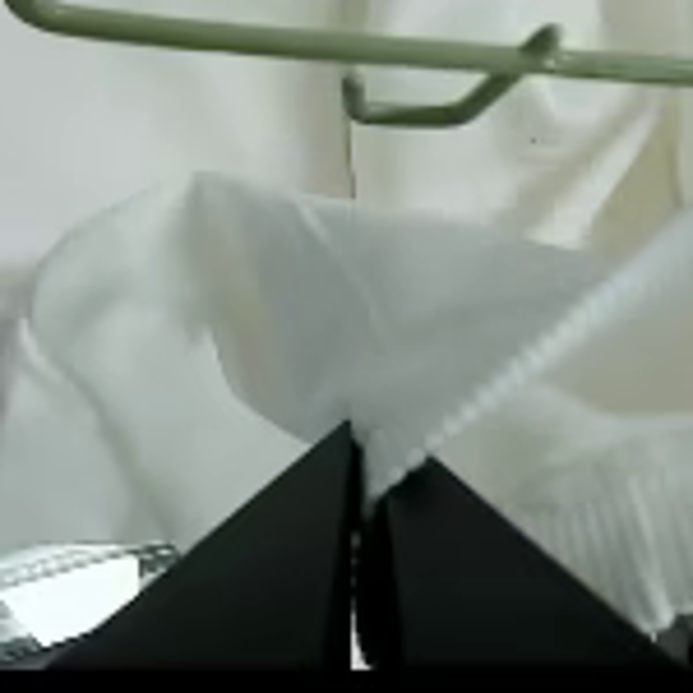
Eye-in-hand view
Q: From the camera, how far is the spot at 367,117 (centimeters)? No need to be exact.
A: 36
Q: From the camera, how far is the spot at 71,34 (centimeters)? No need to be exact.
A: 29
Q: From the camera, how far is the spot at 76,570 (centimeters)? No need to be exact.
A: 34
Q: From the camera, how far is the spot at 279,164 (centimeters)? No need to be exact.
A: 35
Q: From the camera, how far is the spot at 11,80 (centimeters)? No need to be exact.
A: 29
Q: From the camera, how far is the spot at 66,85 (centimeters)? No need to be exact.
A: 30
